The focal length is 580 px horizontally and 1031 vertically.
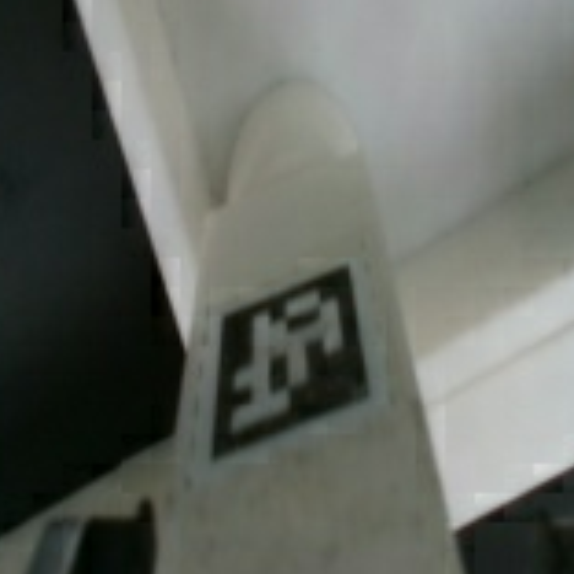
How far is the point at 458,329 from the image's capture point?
0.417ft

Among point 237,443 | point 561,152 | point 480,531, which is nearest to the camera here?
point 237,443

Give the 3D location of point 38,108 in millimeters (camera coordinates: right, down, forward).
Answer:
(-58, -23, 137)

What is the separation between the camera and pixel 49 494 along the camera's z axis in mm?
166

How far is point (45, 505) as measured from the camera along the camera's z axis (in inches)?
6.56

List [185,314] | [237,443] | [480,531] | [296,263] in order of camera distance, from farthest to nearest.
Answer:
[480,531] → [185,314] → [296,263] → [237,443]

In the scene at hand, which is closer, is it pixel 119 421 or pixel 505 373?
pixel 505 373

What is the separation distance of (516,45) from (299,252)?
0.232 feet

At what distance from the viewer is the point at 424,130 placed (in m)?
0.141

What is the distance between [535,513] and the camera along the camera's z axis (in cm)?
17.3

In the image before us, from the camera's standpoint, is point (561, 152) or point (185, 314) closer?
point (185, 314)

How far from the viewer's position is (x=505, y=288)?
12.7cm

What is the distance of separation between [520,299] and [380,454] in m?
0.069

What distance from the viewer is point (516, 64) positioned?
5.38 inches

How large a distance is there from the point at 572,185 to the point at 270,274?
3.24 inches

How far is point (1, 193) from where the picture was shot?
14.2 centimetres

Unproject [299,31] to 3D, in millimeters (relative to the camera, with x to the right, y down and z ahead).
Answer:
(3, -33, 134)

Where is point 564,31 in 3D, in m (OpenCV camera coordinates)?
(0.066, -0.034, 0.135)

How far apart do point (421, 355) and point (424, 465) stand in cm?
6.4

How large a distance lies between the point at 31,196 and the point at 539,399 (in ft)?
0.399

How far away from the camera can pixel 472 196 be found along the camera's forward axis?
5.72 inches

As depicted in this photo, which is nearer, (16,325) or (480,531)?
(16,325)
